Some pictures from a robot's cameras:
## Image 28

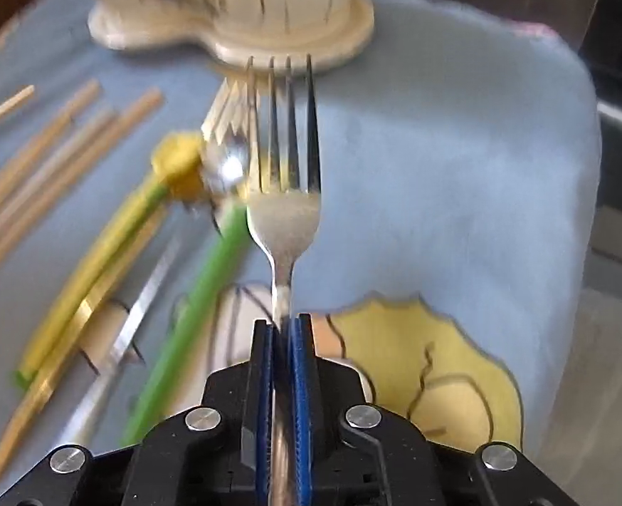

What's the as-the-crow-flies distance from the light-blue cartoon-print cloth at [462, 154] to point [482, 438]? about 12.7 cm
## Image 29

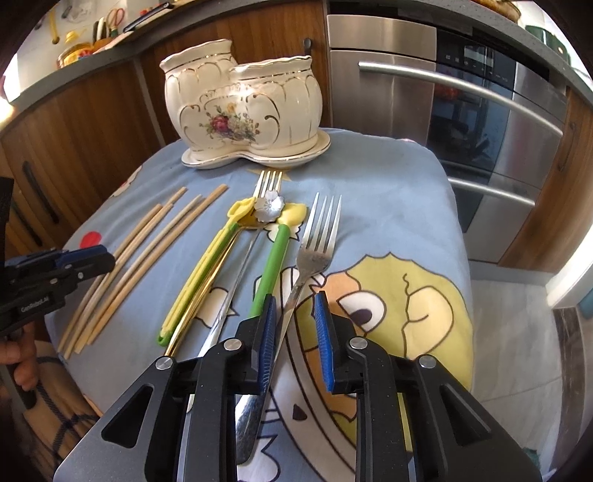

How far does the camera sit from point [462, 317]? about 10.6 cm
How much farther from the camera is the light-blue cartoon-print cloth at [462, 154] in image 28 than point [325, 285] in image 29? 5.8 cm
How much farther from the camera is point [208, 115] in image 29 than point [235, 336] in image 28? 3.1 cm
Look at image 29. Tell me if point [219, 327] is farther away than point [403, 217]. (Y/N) N
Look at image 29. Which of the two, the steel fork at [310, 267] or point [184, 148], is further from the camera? point [184, 148]
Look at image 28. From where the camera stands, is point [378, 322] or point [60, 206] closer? point [378, 322]
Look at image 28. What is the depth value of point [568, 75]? about 22.7 cm
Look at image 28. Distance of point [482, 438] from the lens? about 13.5 cm
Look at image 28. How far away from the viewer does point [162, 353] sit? about 15.5 cm
